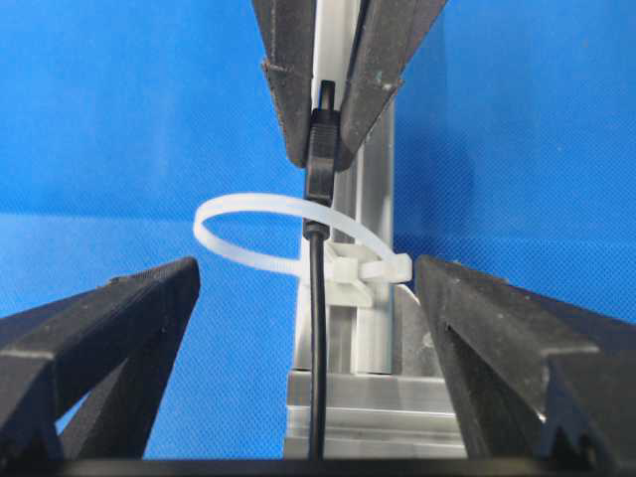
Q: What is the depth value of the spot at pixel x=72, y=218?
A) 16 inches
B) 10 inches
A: B
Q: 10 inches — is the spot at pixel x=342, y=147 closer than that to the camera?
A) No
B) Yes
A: B
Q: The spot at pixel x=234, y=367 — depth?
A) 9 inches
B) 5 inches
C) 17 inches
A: A
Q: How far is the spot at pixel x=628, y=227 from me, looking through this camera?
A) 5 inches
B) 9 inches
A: B
